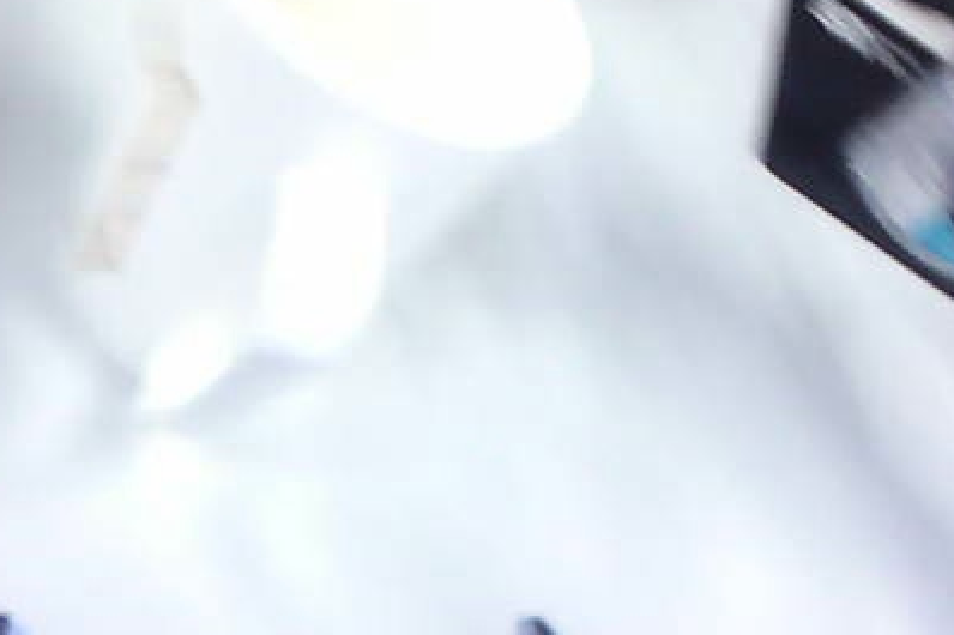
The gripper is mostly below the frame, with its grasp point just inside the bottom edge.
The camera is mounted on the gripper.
- Determine how far the end effector tips are from the white ceramic cup near 331,159.
1) 6 centimeters 2) 11 centimeters
- 2
